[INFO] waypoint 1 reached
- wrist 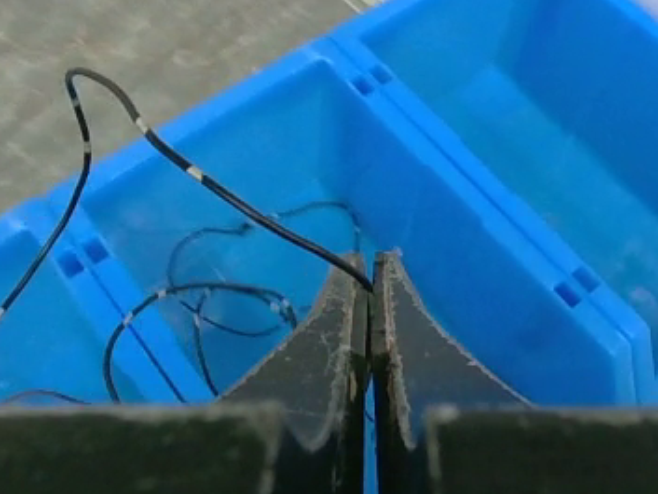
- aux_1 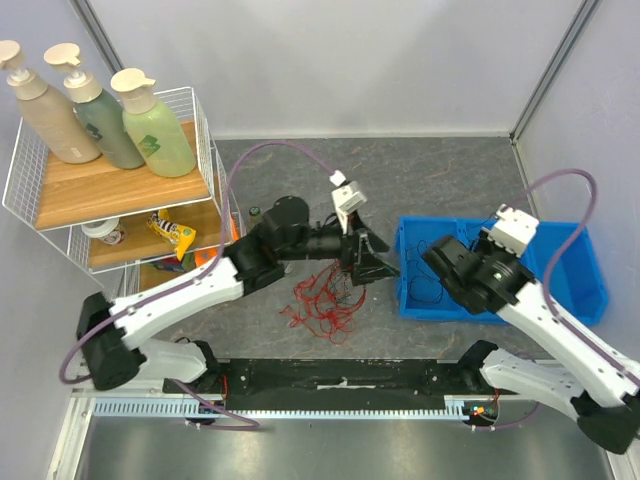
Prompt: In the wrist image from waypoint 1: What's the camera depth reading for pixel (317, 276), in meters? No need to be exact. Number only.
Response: 0.42

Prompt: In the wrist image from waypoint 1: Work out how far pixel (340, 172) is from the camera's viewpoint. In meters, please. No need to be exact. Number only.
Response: 0.41

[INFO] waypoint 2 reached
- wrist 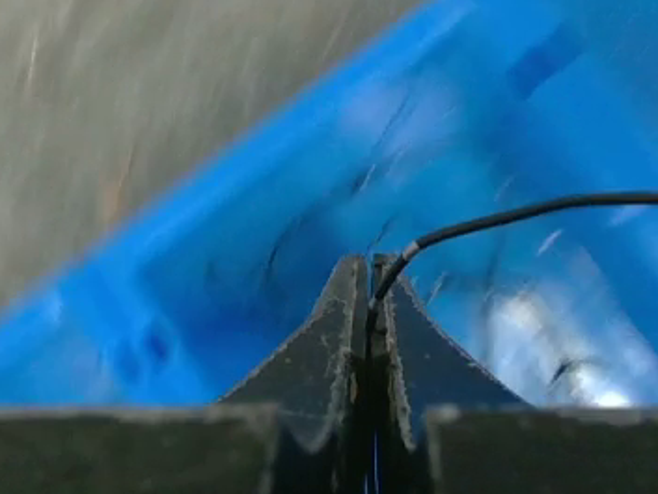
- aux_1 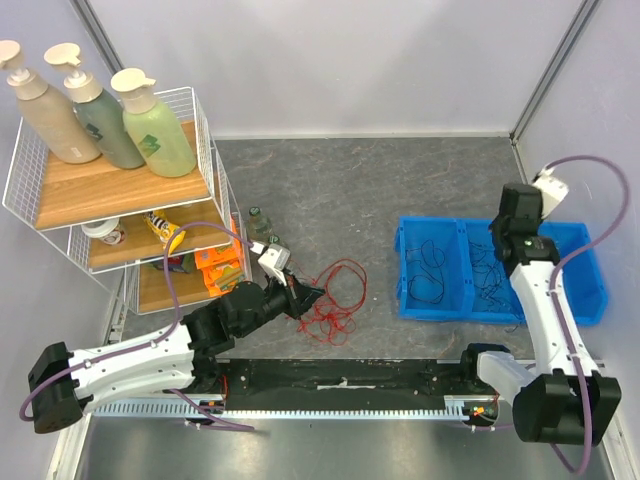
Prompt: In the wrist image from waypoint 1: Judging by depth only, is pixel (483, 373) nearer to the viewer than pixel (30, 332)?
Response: yes

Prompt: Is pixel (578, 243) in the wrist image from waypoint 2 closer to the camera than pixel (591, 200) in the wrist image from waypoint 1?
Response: yes

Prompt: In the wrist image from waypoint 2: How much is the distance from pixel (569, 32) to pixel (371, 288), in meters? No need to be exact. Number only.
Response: 0.13

